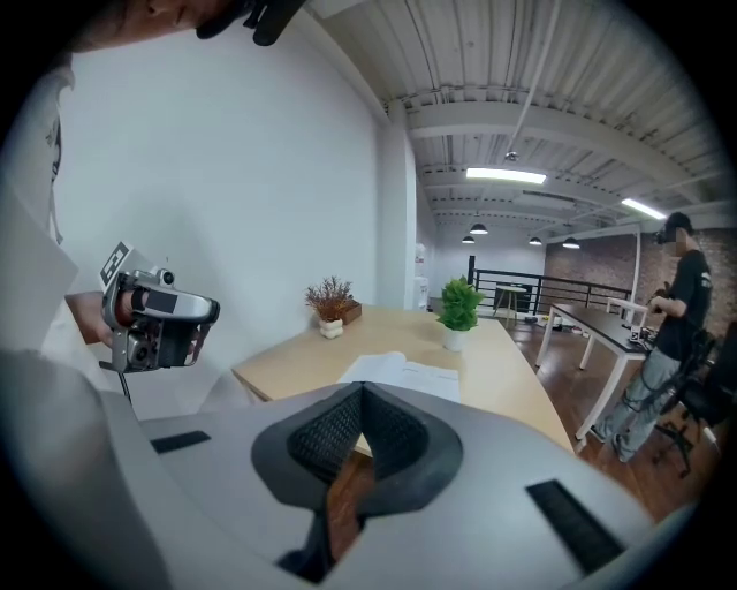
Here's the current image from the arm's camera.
### How far does the camera sit from the book at pixel (403, 372)? Use feet. Use a full sentence.
The z-distance from the camera to the book at pixel (403, 372) is 1.7 feet.

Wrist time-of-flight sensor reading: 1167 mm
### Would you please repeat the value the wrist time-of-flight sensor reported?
The wrist time-of-flight sensor reported 1167 mm.

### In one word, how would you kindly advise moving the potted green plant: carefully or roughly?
Carefully

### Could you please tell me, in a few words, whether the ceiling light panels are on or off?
They are switched on.

### Tell me how far into the scene pixel (504, 258) sits, measured from the camera. Use feet. Use a full sentence.
The depth of pixel (504, 258) is 14.2 feet.

### Estimate the camera's range to pixel (371, 290). Use feet. Use a full sentence.
Pixel (371, 290) sits 5.3 feet from the camera.

### Which is nearest the camera out of pixel (489, 191) and pixel (479, 202)? Use a full sentence.
For pixel (489, 191) versus pixel (479, 202), closer to the camera is pixel (489, 191).

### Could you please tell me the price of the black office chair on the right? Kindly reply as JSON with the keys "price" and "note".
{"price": null, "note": "I'm sorry, the price can't be told from the photo."}

